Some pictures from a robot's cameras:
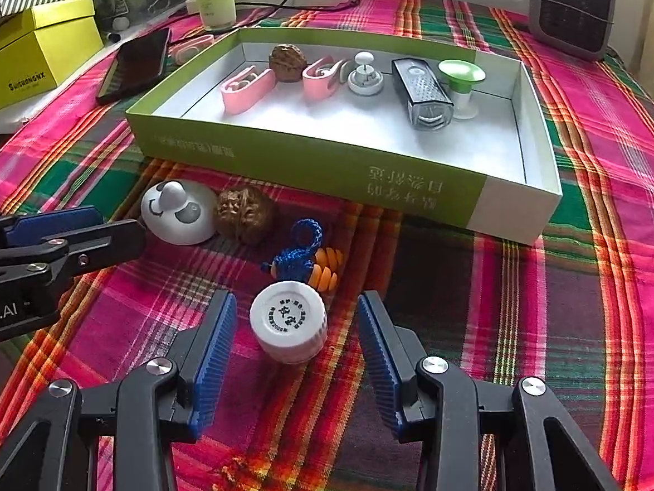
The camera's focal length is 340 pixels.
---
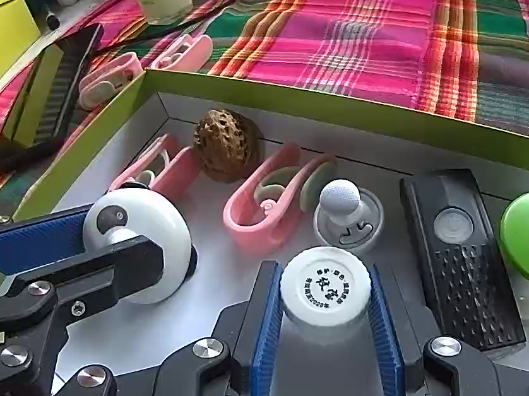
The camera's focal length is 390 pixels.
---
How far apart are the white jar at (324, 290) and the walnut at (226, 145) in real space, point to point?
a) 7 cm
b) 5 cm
a
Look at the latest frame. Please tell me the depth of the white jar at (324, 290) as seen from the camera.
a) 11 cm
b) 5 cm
a
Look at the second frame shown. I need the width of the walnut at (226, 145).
3 cm
